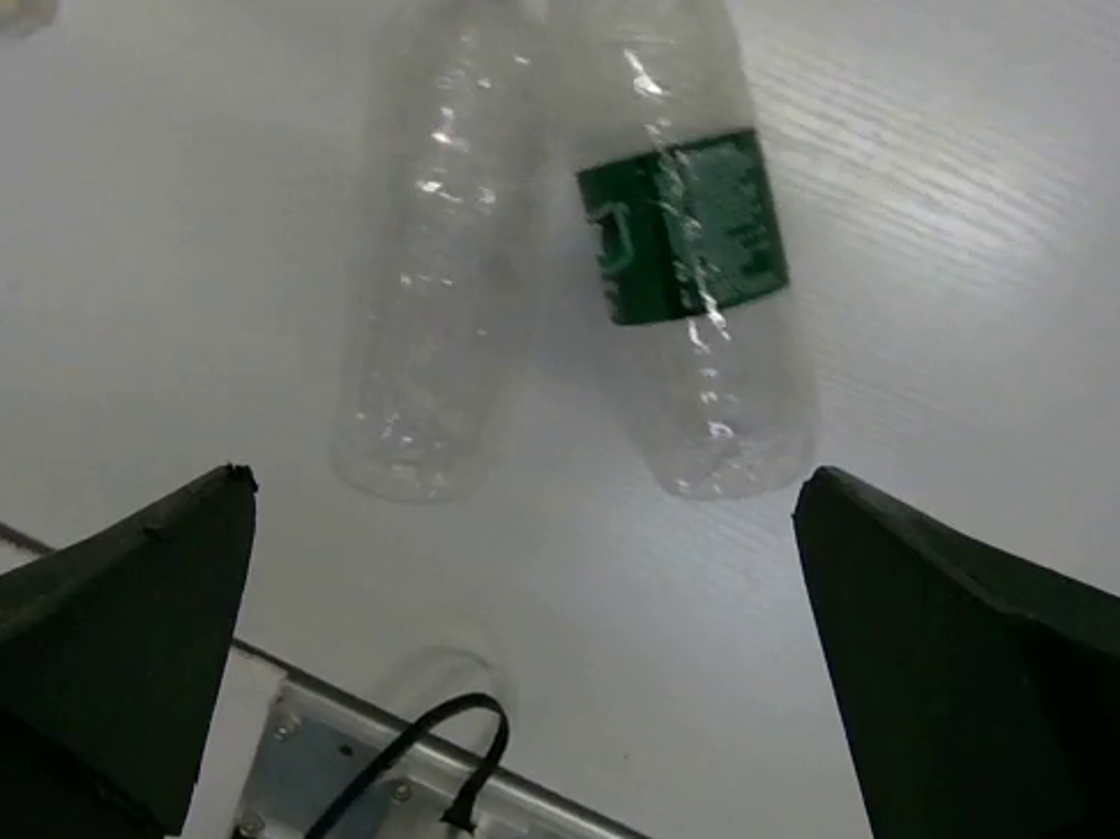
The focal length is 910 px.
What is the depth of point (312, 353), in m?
0.382
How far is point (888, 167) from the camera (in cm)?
32.2
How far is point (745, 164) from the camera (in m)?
0.287
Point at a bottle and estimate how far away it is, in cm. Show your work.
Position in the image: (657, 139)
Edges: (577, 175), (754, 132)
Size in pixels = sqrt((754 - 577)**2 + (175 - 132)**2) = 182 px
True size ~ 5.8 cm
Distance from the camera = focal length * true size / size in pixels = 910 * 5.8 / 182 = 29.0 cm
